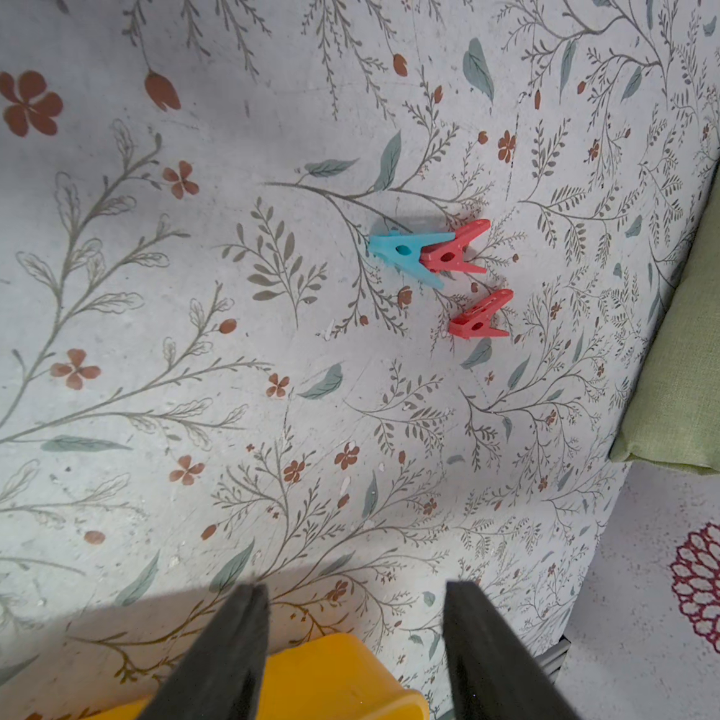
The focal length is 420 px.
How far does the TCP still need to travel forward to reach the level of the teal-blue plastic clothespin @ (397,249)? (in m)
0.16 m.
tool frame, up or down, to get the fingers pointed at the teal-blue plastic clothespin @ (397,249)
Up.
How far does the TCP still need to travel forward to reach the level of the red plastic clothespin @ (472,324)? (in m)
0.19 m.
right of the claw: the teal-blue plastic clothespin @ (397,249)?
Yes.
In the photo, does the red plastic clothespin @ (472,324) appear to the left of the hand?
No.
